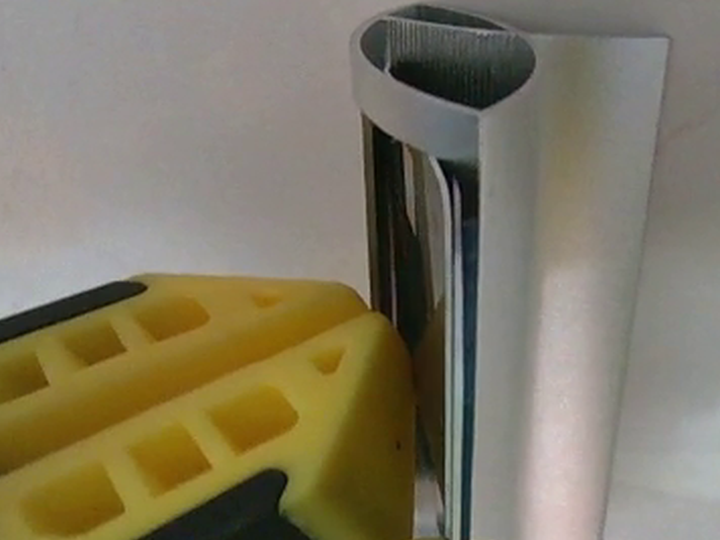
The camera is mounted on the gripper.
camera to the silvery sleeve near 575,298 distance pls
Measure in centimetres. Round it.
Around 12 cm
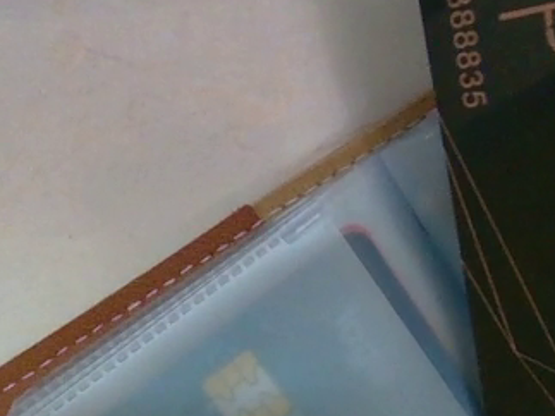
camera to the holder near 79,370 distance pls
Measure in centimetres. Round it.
Around 9 cm
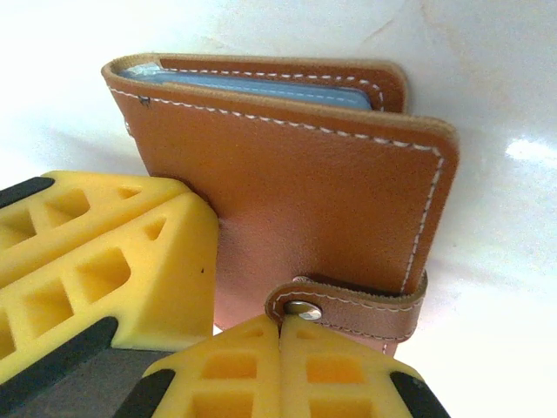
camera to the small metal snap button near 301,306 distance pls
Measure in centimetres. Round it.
Around 9 cm
